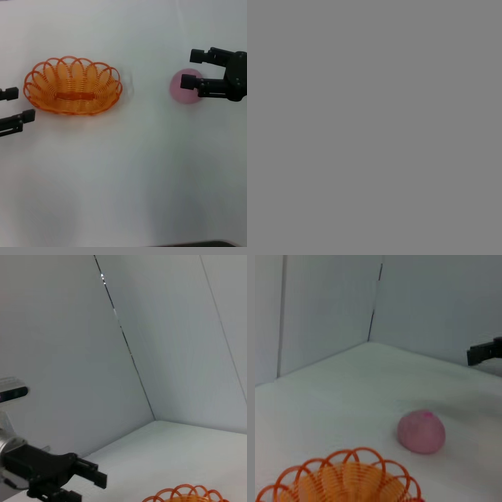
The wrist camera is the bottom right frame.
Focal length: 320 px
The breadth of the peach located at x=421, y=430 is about 65 millimetres.
